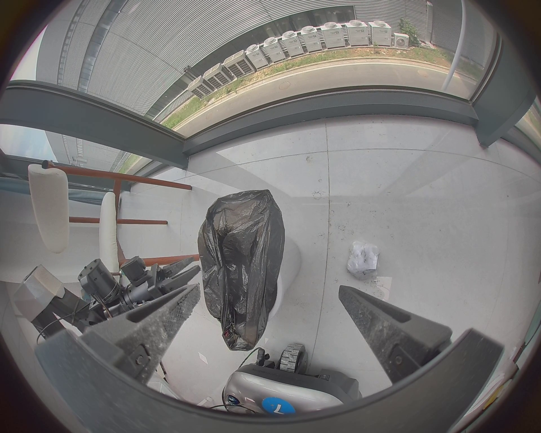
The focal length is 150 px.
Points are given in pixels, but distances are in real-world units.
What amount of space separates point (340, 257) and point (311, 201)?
20.1cm

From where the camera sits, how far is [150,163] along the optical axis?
100.5 centimetres

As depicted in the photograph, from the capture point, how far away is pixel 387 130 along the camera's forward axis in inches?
14.20

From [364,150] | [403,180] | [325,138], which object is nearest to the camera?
[403,180]

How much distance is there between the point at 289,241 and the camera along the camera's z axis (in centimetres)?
49.7

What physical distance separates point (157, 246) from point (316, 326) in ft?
3.798

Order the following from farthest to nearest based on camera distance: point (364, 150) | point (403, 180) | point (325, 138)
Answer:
1. point (325, 138)
2. point (364, 150)
3. point (403, 180)

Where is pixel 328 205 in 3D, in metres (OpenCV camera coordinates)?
(0.185, -0.035, 0.445)

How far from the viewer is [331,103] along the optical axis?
39.8 centimetres

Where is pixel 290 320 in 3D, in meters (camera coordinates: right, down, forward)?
(0.075, 0.380, 0.471)

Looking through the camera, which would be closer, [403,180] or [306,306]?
[403,180]

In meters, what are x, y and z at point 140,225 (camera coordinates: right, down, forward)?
(-1.269, 0.081, 1.149)

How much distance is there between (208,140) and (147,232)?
99.7cm

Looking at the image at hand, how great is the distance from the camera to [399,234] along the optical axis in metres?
0.343

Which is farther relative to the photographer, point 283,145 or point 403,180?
point 283,145

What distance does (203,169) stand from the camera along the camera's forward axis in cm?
72.2

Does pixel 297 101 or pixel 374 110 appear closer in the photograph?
pixel 374 110

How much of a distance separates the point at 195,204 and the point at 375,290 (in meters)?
0.863

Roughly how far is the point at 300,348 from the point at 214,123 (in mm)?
1028

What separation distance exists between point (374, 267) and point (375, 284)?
5.45 inches

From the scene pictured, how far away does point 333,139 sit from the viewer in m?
0.444

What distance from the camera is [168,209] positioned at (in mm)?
873

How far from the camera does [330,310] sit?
1.359 feet
